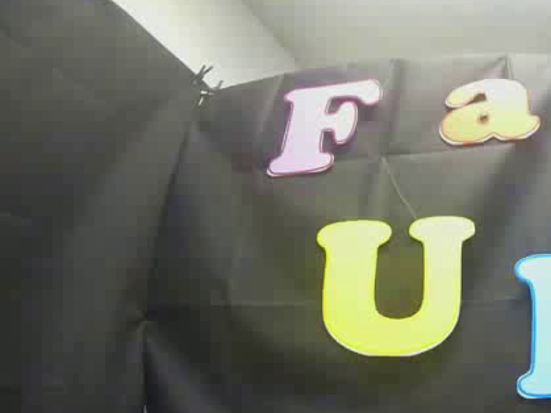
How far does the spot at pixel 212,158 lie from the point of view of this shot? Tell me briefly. The distance from the camera to the spot at pixel 212,158 is 1.170m.
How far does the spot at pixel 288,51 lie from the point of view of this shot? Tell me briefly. The distance from the camera to the spot at pixel 288,51 is 2.200m.
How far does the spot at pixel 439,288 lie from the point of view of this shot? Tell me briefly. The distance from the camera to the spot at pixel 439,288 is 0.728m.
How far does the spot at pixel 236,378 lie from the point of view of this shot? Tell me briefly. The distance from the camera to the spot at pixel 236,378 is 0.834m.
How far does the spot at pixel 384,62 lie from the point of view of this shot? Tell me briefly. The distance from the camera to the spot at pixel 384,62 is 1.124m.
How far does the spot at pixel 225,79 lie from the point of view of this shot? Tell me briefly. The distance from the camera to the spot at pixel 225,79 is 1.719m.
